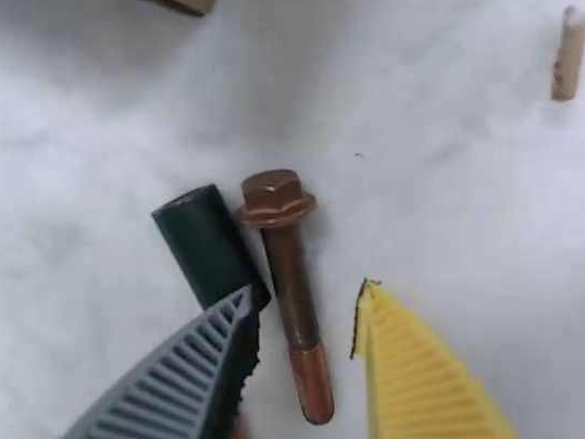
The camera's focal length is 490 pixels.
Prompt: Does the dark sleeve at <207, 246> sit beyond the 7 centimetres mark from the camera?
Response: Yes

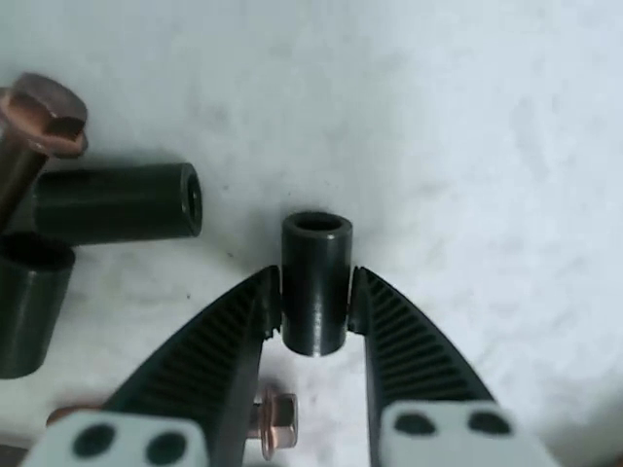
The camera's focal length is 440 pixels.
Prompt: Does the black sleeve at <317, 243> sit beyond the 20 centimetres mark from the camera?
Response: No

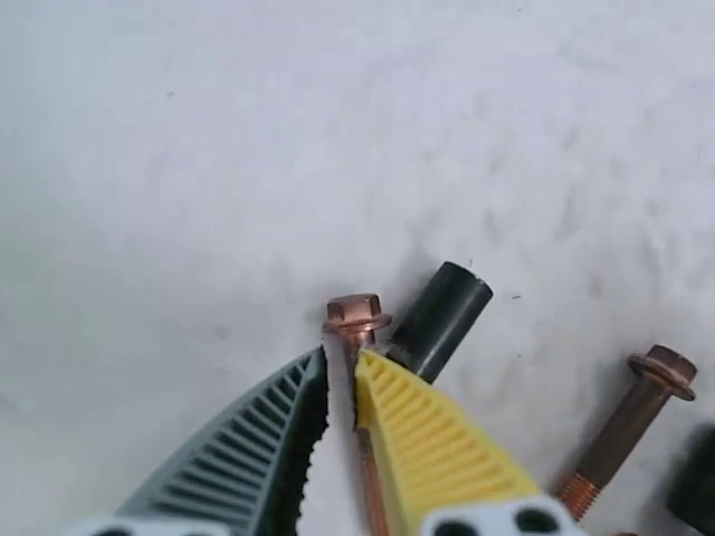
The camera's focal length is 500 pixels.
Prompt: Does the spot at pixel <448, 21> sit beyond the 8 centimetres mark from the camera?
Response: Yes

